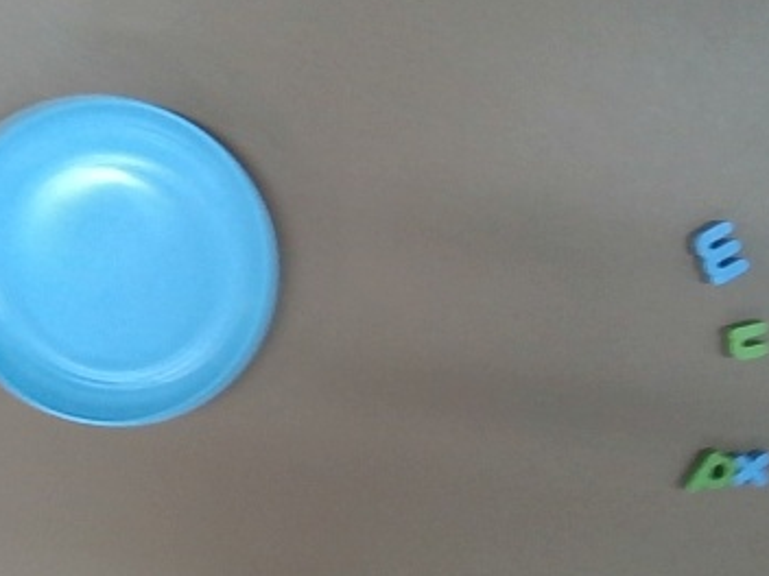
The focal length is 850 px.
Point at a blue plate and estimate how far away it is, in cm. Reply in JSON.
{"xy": [108, 243], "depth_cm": 52.6}
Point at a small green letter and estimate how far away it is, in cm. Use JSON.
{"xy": [711, 472], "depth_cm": 57.4}
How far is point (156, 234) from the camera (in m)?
0.525
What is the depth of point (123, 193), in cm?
51.8
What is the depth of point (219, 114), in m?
0.511
